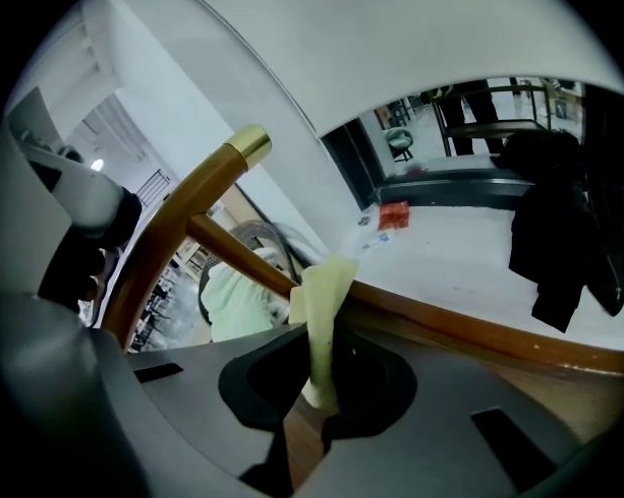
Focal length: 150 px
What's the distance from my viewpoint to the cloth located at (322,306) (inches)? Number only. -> 3.5
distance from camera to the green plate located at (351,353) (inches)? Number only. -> Green plate not visible.
